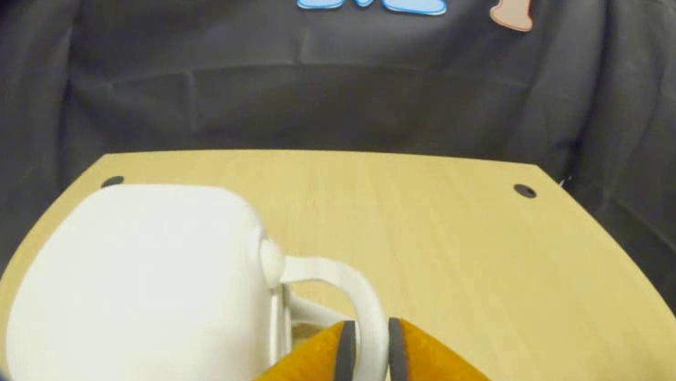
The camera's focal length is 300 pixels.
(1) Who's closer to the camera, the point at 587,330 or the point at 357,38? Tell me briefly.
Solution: The point at 587,330.
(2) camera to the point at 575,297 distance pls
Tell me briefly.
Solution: Roughly 286 mm.
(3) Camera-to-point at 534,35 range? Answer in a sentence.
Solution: The point at 534,35 sits about 587 mm away.
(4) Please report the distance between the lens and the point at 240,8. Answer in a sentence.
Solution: The depth is 643 mm.
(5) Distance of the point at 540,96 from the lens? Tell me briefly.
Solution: 661 mm from the camera.
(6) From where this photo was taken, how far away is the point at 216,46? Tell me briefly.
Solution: Estimated at 701 mm.
